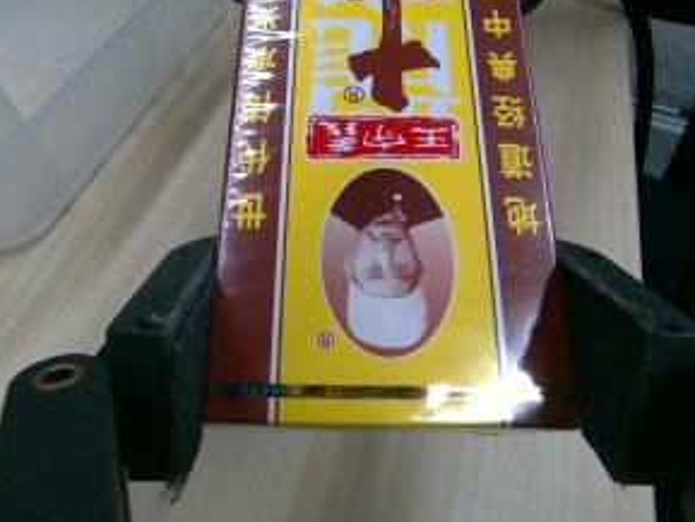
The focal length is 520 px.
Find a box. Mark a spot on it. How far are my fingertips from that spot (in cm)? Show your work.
Where the fingertips would meet: at (381, 270), depth ≈ 11.2 cm
Box: at (388, 318), depth ≈ 8.4 cm
Ahead = object depth − fingertip depth = 8.4 − 11.2 = -2.8 cm
Right of the fingertips ≈ -0.2 cm
Down from the fingertips ≈ 0.6 cm
Total distance = √(ahead² + right² + down²) = √((-2.8)² + (-0.2)² + 0.6²) = 2.9 cm
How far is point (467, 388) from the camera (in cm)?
8.0
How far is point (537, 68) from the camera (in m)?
0.295
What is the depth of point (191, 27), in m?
0.265
